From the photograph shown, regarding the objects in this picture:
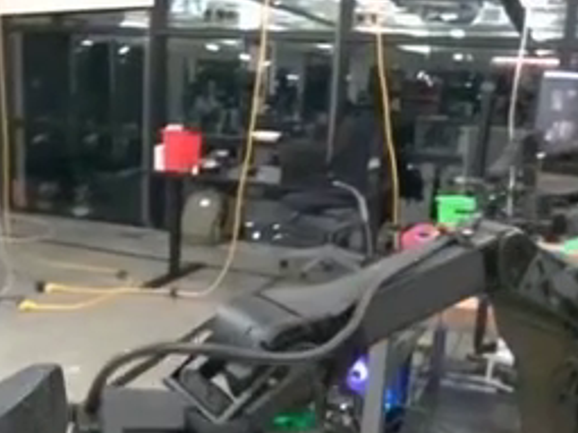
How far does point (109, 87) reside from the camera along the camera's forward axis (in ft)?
18.155

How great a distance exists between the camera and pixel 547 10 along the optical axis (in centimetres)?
448.8

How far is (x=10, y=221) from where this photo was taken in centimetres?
574.0

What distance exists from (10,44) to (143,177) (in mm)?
1501

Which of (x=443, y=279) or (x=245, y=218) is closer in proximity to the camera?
(x=443, y=279)

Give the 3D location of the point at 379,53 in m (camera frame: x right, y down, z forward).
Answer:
(0.578, -1.036, 4.813)

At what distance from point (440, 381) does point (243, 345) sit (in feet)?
8.358

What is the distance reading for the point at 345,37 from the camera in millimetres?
4893

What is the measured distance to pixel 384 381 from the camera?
2.114m

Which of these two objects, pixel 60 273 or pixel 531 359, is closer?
pixel 531 359

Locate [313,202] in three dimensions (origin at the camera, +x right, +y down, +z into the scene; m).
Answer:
(0.161, -0.081, 4.869)

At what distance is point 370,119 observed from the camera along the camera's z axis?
15.666 feet

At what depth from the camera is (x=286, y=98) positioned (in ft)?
16.688

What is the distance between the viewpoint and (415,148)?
15.707 ft

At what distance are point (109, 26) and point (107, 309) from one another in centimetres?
230.2

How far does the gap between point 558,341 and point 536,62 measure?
426.9 centimetres

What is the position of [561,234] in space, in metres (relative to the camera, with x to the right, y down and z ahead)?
(0.831, 0.059, 2.262)

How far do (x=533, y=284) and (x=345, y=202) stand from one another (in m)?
4.319

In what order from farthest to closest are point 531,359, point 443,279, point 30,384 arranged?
point 531,359
point 443,279
point 30,384

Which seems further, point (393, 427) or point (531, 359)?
point (393, 427)

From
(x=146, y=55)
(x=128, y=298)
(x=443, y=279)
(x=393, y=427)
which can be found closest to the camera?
(x=443, y=279)

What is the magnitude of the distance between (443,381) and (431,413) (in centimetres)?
14.2

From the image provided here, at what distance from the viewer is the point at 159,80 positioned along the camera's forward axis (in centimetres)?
539.6
